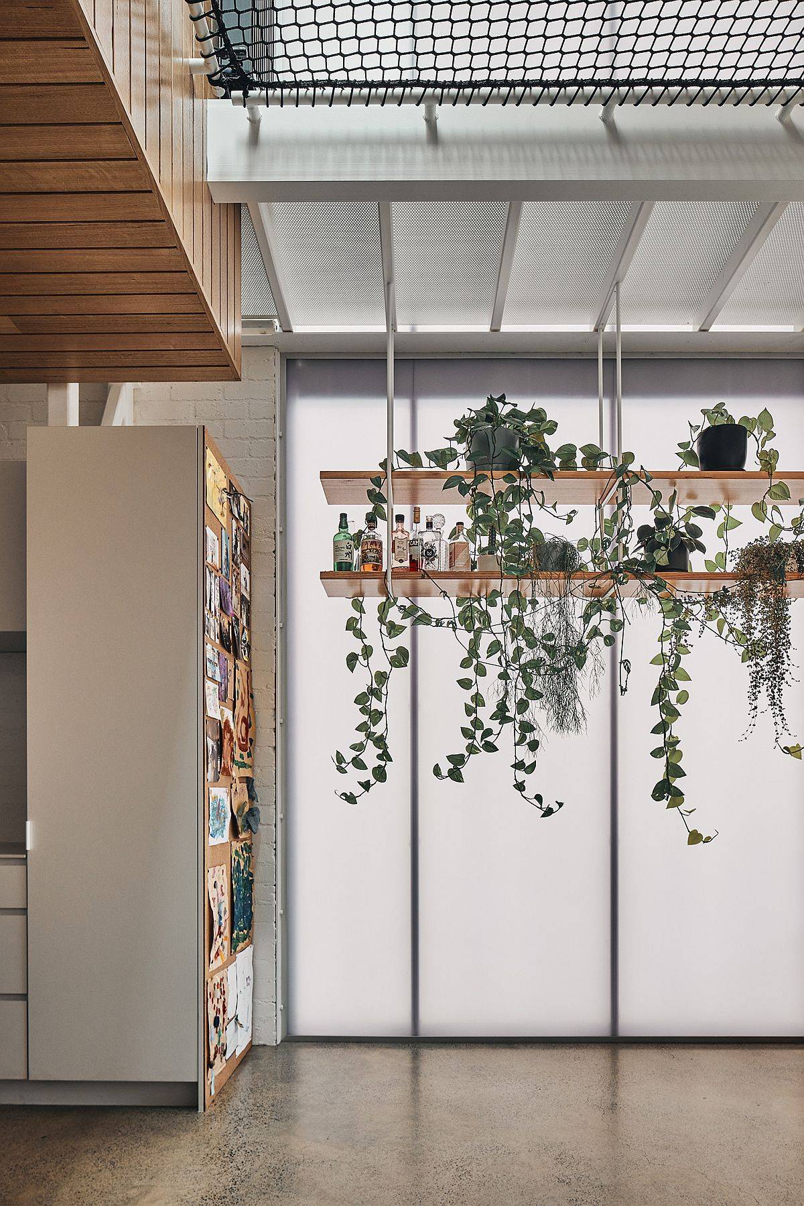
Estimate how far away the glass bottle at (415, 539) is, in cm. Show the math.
Endpoints: (415, 506), (415, 571)
True size ≈ 22.0 cm
Size in the image = 571 - 506 = 65 px
Focal length ≈ 1040 px
Depth = focal length · true size / size in the image = 1040 · 22.0 / 65 = 352.0 cm
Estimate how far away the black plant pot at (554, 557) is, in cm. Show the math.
Endpoints: (533, 557), (579, 557)
True size ≈ 14.8 cm
Size in the image = 579 - 533 = 46 px
Depth = focal length · true size / size in the image = 1040 · 14.8 / 46 = 334.6 cm
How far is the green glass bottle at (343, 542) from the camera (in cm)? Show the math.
Endpoints: (343, 512), (343, 571)
True size ≈ 19.5 cm
Size in the image = 571 - 512 = 59 px
Depth = focal length · true size / size in the image = 1040 · 19.5 / 59 = 343.7 cm
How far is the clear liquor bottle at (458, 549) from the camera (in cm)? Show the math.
Endpoints: (458, 521), (460, 571)
True size ≈ 16.4 cm
Size in the image = √((460 - 458)² + (571 - 521)²) = 50 px
Depth = focal length · true size / size in the image = 1040 · 16.4 / 50 = 341.1 cm
